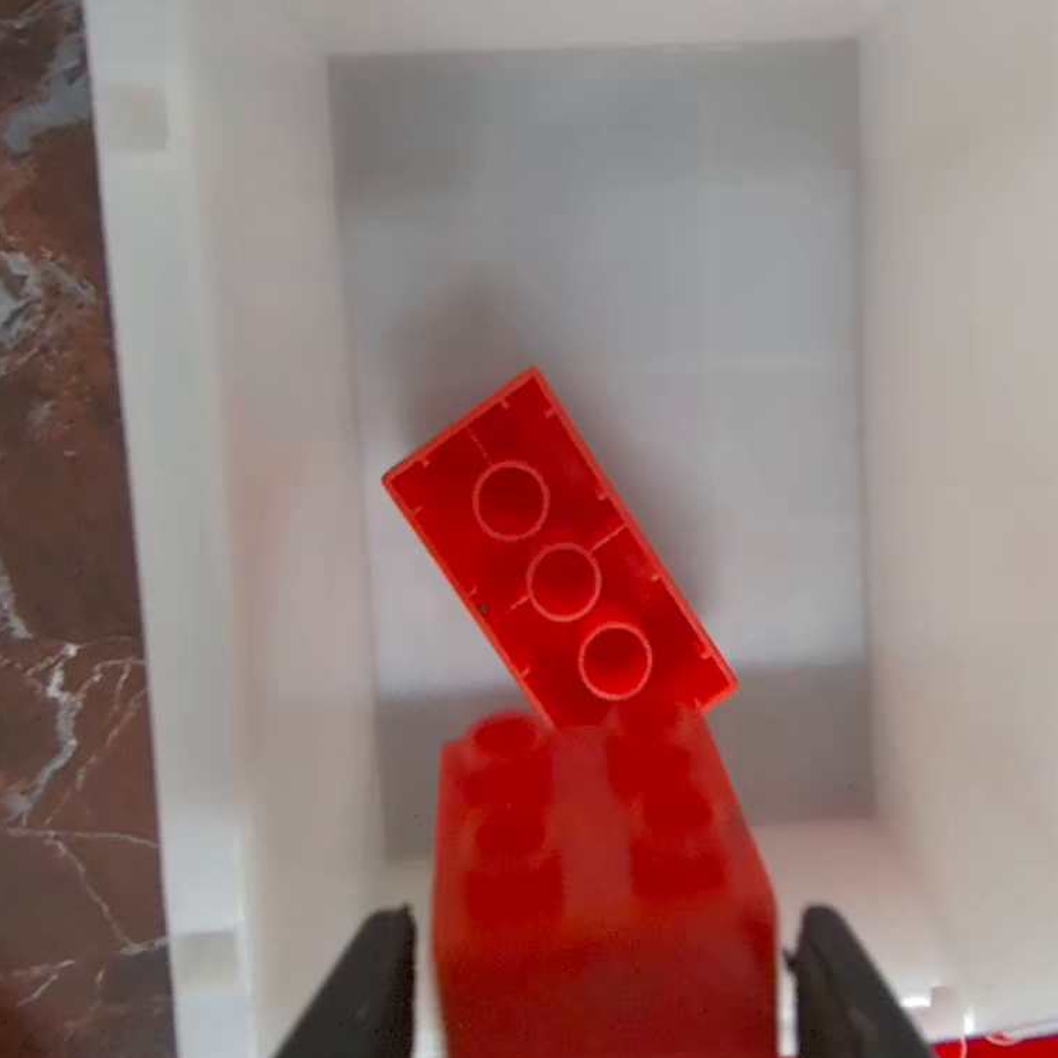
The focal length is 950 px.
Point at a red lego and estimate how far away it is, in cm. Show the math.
Pixel: (508, 497)
Opposite edges: (483, 629), (635, 528)
Span in the image = sqrt((635 - 483)^2 + (629 - 528)^2) = 182 px
Real span: about 3.0 cm
Distance = focal length * real span / span in the image = 950 * 3.0 / 182 = 15.7 cm
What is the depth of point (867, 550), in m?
0.186
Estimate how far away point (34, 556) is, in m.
0.181
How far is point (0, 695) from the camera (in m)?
0.184
